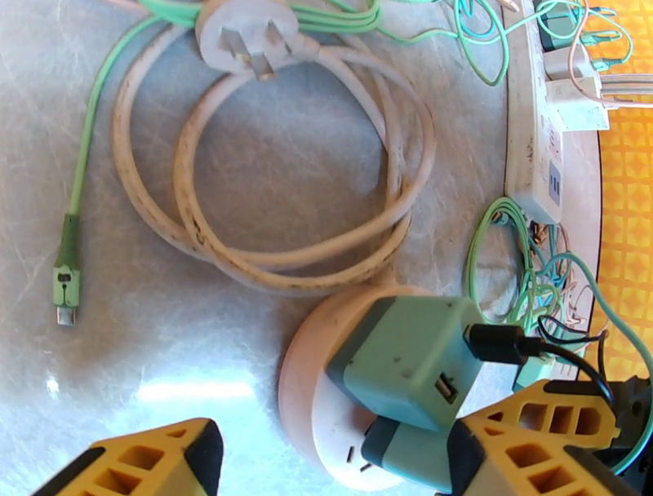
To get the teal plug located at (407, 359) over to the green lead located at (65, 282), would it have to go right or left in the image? left
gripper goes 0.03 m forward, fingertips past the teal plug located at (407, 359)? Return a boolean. true
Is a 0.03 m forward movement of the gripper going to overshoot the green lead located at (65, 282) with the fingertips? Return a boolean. true
